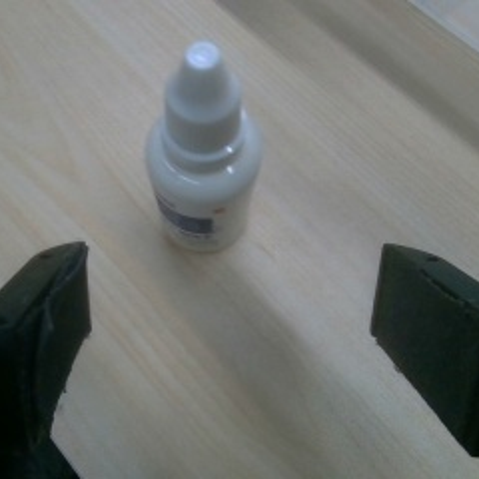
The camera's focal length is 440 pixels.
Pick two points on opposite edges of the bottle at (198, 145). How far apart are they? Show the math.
Actual span ≈ 2.8 cm
Edge pixels: (151, 134), (260, 160)
Span in the image = sqrt((260 - 151)^2 + (160 - 134)^2) = 112 px
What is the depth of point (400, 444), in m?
0.137
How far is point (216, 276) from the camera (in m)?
0.153
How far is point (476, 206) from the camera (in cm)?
15.7
